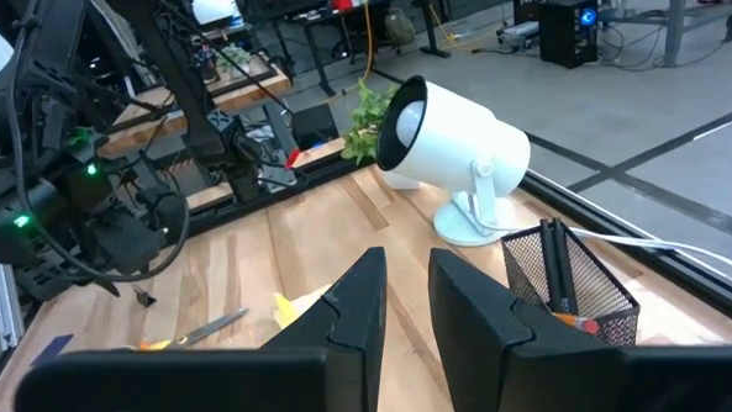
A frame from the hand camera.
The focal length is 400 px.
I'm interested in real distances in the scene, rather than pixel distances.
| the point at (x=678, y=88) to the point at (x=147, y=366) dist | 3.19 m |
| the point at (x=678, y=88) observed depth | 2.42 m |
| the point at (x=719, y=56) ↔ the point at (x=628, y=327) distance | 3.45 m |
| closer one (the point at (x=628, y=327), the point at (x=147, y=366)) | the point at (x=147, y=366) |
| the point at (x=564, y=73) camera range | 3.13 m |
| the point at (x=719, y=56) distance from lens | 2.63 m |
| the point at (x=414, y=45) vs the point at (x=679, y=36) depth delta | 2.52 m |
